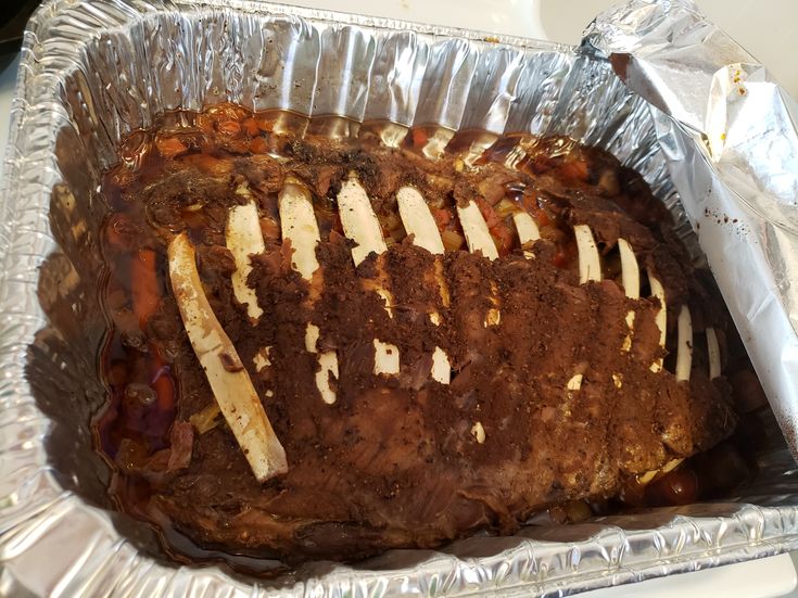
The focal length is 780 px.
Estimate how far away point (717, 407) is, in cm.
54.9
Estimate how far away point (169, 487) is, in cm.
45.7
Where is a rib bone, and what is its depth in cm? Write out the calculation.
Pixel: (223, 367)
Opposite edges: (171, 243), (273, 475)
Size in the image = sqrt((273 - 171)^2 + (475 - 243)^2) = 253 px
True size: about 15.4 cm
Depth = focal length * true size / size in the image = 780 * 15.4 / 253 = 47.5 cm
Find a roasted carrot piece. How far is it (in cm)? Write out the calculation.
Pixel: (144, 285)
Opposite edges: (143, 250), (143, 328)
Size in the image = 328 - 250 = 78 px
True size: about 5.2 cm
Depth = focal length * true size / size in the image = 780 * 5.2 / 78 = 52.0 cm
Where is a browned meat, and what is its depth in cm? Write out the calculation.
Pixel: (405, 416)
Opposite edges: (110, 359), (722, 381)
Size in the image = sqrt((722 - 110)^2 + (381 - 359)^2) = 612 px
True size: about 39.9 cm
Depth = focal length * true size / size in the image = 780 * 39.9 / 612 = 50.9 cm
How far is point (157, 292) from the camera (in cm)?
52.2
